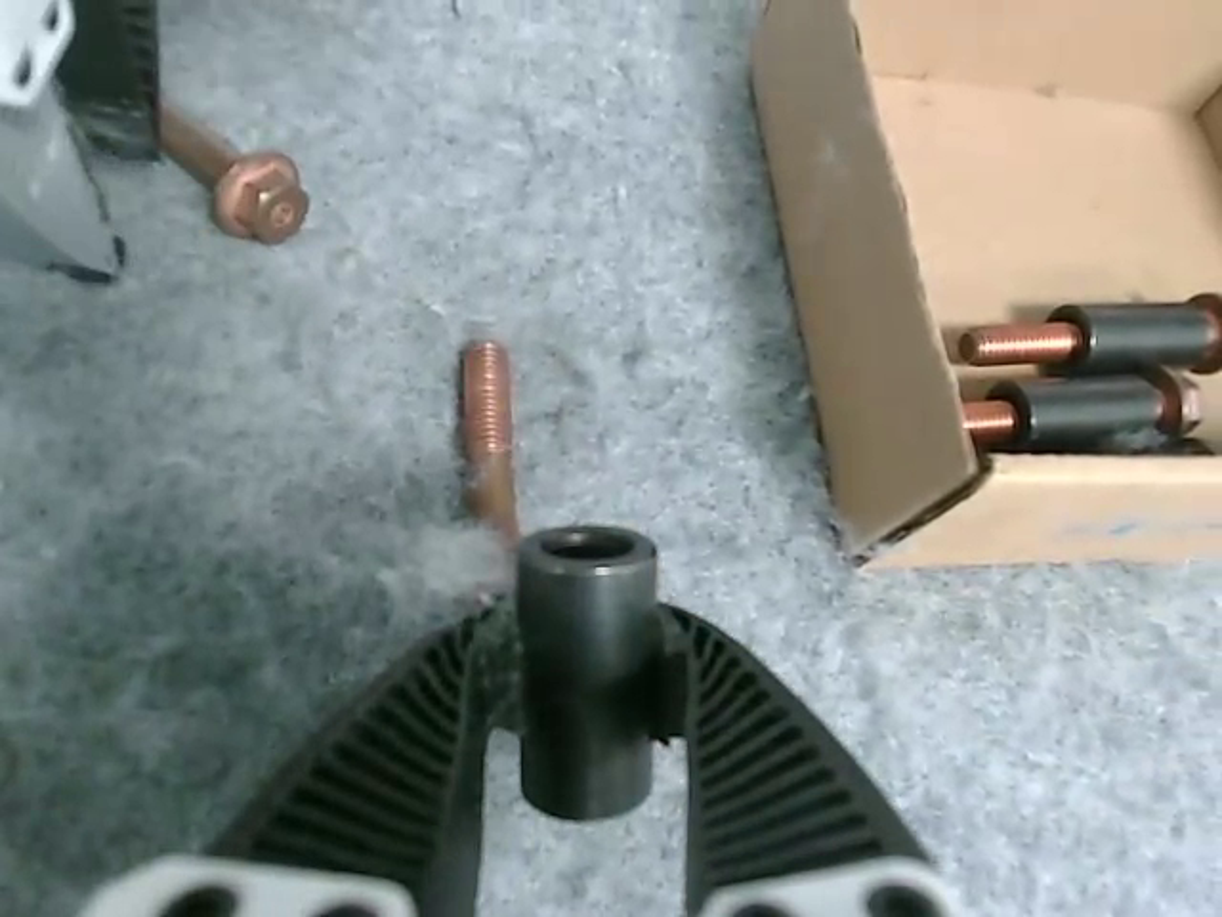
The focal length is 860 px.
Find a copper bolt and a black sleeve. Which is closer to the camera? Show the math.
Copper bolt: at (487, 449), depth: about 16.9 cm
Black sleeve: at (587, 677), depth: about 11.4 cm
Depths: 11.4 < 16.9
Closer to the camera: black sleeve
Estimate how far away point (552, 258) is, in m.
0.20
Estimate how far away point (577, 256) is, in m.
0.20
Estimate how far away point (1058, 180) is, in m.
0.24
